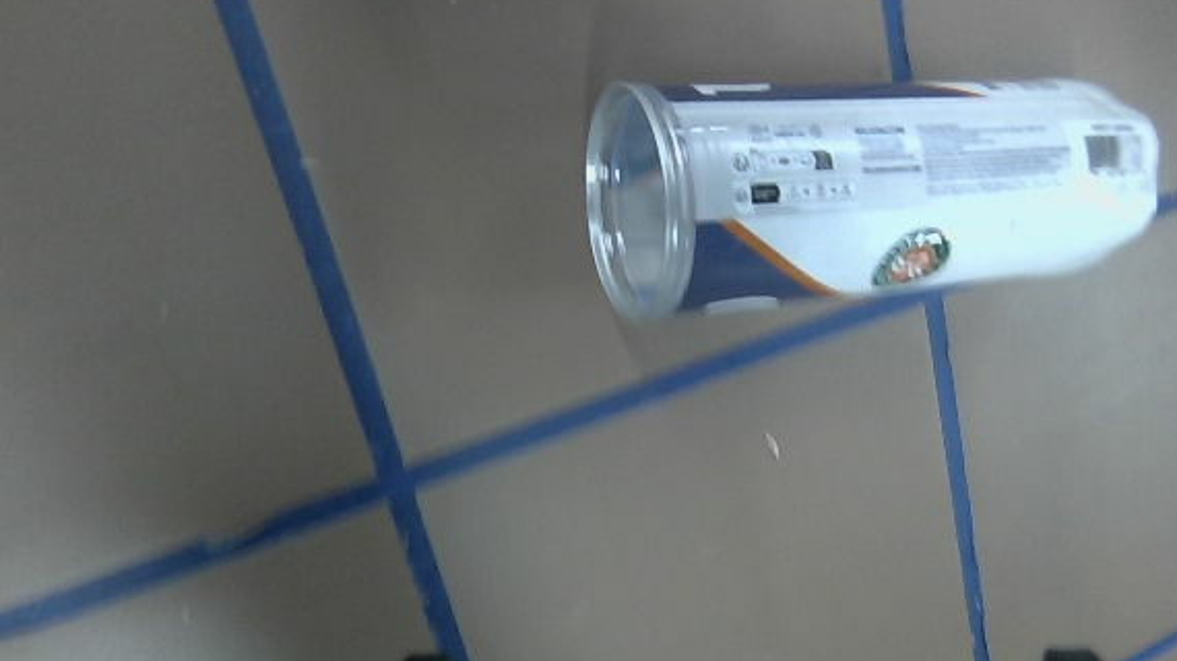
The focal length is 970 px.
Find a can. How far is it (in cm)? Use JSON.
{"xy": [736, 195], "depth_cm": 30.0}
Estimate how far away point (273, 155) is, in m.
0.308
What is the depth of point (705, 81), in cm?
36.4
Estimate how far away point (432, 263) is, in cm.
33.5
